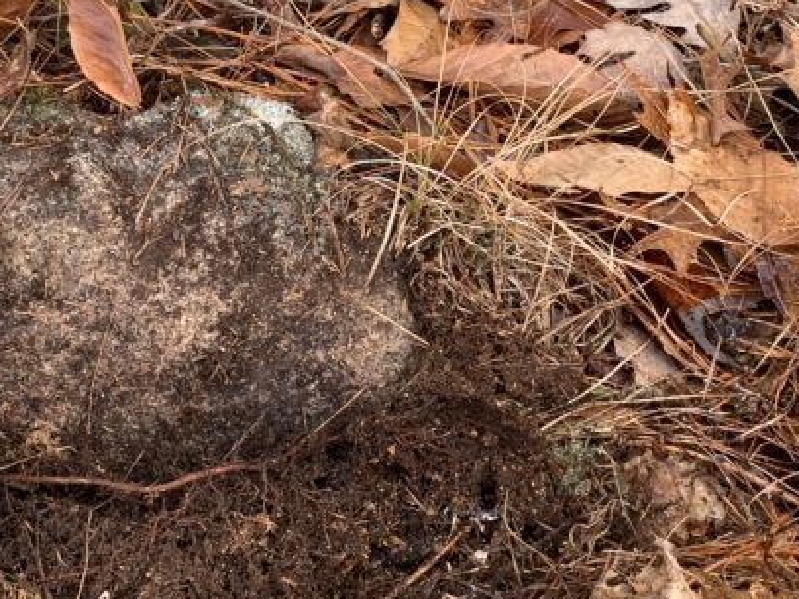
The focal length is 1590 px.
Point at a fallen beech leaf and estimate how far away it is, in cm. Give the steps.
Location: (521, 75)
Edges: (407, 61), (631, 93)
Size in pixels = sqrt((631 - 407)^2 + (93 - 61)^2) = 226 px
Real size: about 11.9 cm
Distance = focal length * real size / size in pixels = 1590 * 11.9 / 226 = 83.7 cm
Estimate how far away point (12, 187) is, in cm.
79.4
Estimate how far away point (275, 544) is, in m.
0.735
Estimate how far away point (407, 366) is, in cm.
78.8
